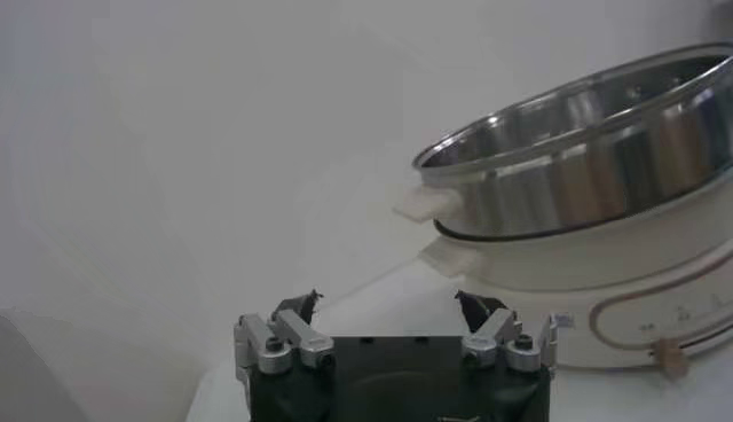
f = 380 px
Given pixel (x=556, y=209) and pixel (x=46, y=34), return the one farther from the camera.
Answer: pixel (x=46, y=34)
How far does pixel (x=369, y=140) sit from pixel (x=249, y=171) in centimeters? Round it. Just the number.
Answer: 21
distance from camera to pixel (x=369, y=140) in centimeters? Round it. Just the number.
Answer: 67
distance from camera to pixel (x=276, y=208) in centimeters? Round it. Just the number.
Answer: 66
